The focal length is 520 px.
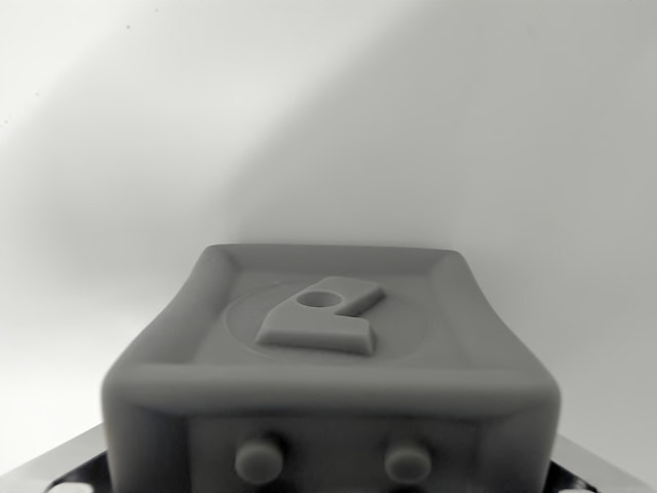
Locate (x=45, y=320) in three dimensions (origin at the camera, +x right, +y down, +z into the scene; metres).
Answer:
(-0.065, 0.016, 0.117)

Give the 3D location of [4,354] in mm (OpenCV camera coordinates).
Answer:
(-76, 24, 120)

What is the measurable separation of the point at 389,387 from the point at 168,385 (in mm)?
29

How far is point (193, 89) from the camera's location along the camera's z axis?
0.10 meters

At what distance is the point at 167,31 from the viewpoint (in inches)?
3.92

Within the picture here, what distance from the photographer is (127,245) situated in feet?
0.37

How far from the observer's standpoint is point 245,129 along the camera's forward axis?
0.345 ft

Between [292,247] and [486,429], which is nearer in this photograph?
[486,429]

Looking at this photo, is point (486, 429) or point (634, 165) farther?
point (634, 165)

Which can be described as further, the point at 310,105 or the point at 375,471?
the point at 310,105

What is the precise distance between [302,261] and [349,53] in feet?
0.14

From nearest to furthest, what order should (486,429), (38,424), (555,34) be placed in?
(486,429)
(555,34)
(38,424)

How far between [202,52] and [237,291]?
0.05 meters

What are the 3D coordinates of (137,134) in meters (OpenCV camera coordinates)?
(-0.040, -0.023, 0.105)

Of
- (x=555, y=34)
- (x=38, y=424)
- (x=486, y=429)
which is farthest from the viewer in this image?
(x=38, y=424)

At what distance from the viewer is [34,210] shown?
0.11 meters

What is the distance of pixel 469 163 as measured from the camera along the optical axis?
10.7cm

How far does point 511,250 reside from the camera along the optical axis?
11.3 centimetres

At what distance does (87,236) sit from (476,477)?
0.292ft

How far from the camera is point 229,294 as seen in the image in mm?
97

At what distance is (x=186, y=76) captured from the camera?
4.02 inches
